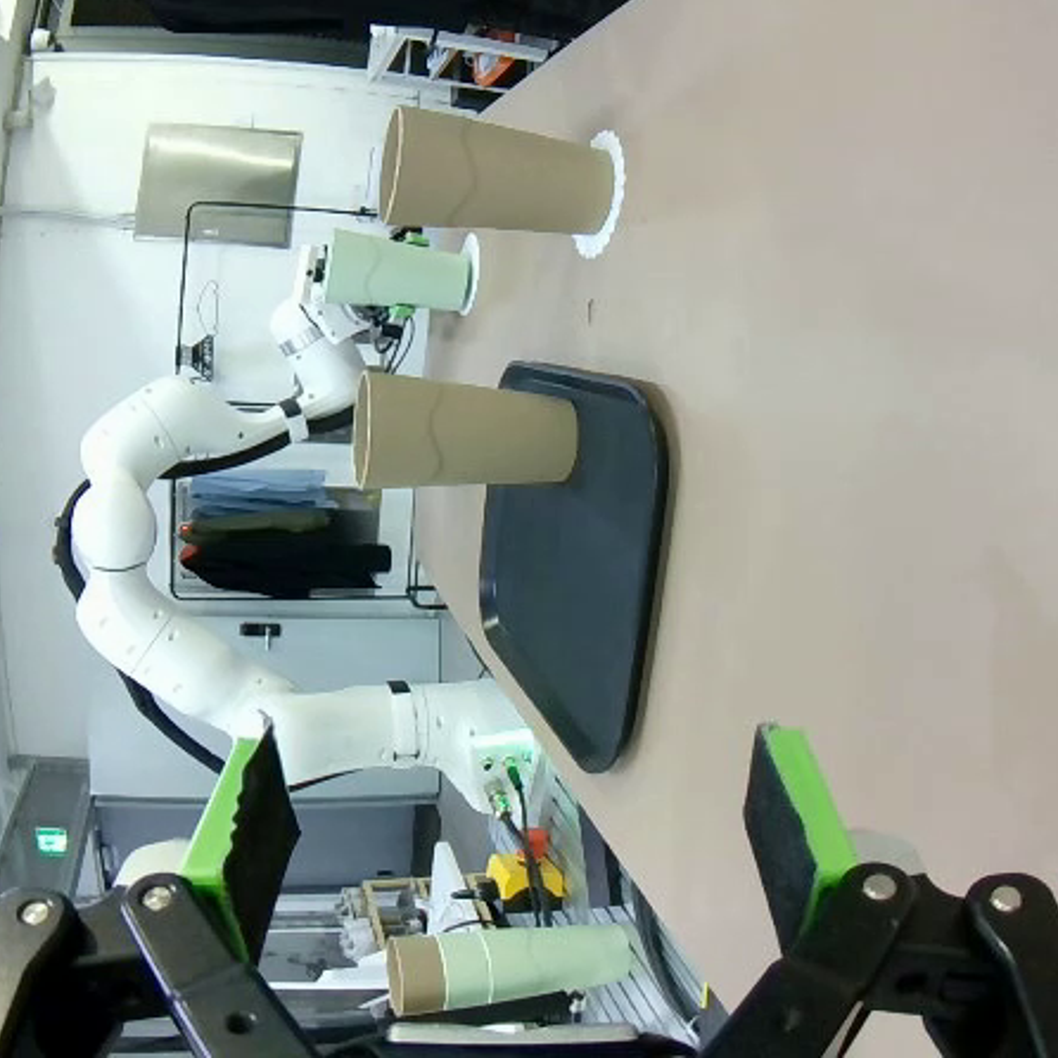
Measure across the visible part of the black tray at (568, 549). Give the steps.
Physical span ≈ 26.1 cm
Edges: (550, 724), (590, 375)
Apparent span = sqrt((590 - 550)^2 + (724 - 375)^2) = 351 px
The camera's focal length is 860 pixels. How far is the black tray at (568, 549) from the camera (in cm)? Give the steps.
Distance = focal length * physical span / apparent span = 860 * 26.1 / 351 = 63.9 cm
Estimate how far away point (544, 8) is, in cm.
214.2
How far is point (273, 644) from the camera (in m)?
4.484
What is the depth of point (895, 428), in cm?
31.6
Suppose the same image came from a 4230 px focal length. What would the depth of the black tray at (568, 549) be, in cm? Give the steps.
Distance = focal length * physical span / apparent span = 4230 * 26.1 / 351 = 314.5 cm
